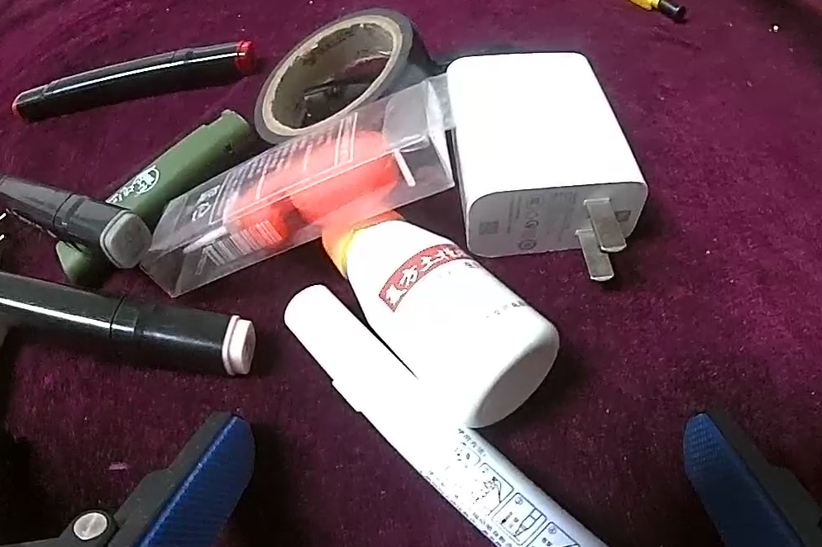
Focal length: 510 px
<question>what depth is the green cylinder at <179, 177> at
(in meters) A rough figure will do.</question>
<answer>About 0.14 m.</answer>
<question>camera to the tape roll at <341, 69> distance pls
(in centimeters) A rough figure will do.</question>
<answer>About 17 cm.</answer>
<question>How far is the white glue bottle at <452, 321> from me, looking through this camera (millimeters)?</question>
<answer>About 98 mm.</answer>
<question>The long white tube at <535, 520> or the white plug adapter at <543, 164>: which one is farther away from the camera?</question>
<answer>The white plug adapter.</answer>
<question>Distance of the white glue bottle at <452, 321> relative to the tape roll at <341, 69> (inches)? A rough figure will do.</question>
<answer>About 4 in.</answer>
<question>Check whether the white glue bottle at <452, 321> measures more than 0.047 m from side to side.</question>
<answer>No.</answer>
